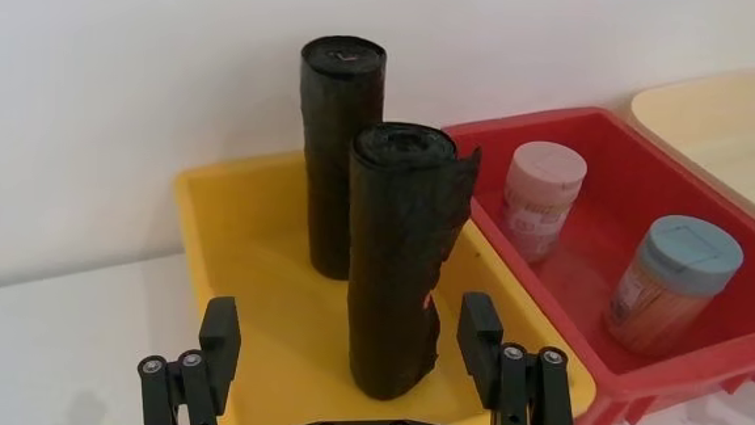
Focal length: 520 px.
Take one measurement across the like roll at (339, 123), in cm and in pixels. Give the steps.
Real span ≈ 16.0 cm
Endpoints: (330, 277), (345, 36)
Span in pixels = √((345 - 330)² + (277 - 36)²) = 241 px
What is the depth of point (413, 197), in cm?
20.9
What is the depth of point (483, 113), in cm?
41.7
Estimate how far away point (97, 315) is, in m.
0.347
